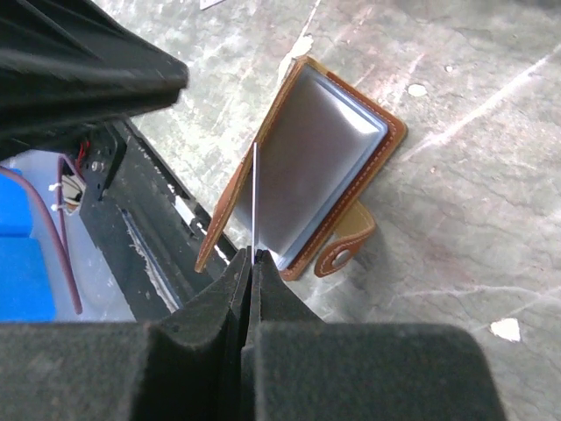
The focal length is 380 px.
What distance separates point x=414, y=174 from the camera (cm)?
17.4 centimeters
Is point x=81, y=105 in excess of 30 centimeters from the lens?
No
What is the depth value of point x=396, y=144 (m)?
0.178 meters
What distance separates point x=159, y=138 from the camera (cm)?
32.5 centimeters
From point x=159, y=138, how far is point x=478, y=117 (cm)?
25.1 centimeters
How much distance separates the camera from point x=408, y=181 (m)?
0.175 meters
